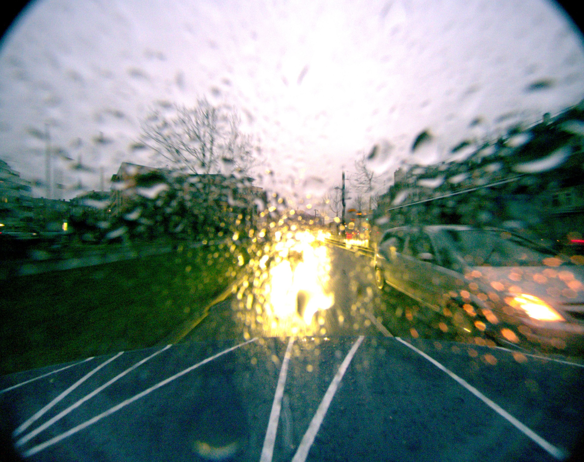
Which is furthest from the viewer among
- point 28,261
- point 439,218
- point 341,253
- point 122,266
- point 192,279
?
point 341,253

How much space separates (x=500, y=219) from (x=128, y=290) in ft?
32.2

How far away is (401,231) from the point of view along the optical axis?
11.4 metres

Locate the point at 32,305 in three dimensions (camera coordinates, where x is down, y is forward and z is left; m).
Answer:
(1.46, 4.16, 5.29)

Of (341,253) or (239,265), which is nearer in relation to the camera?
(239,265)

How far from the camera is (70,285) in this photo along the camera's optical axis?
5523mm

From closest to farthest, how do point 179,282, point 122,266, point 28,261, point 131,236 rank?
point 179,282, point 122,266, point 28,261, point 131,236

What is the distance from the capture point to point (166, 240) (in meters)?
26.5

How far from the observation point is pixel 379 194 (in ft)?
130

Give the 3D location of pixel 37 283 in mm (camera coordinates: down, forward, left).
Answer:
(1333, 5454, 6800)

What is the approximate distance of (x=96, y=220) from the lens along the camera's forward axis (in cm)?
1878

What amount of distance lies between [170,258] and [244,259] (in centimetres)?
378

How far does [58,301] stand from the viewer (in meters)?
4.42

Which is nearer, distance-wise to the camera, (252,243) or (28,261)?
(28,261)

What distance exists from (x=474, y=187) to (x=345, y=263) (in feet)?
161

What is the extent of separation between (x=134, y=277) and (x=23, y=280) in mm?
2477

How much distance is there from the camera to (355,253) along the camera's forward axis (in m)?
14.6

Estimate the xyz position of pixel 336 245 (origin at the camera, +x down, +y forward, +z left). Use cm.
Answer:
(129, 2123, -451)

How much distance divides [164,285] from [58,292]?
2.19 meters

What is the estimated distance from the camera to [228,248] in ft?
57.6

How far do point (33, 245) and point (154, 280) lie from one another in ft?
29.2

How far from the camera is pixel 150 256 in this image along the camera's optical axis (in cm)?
1171

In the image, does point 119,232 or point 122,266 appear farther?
point 119,232
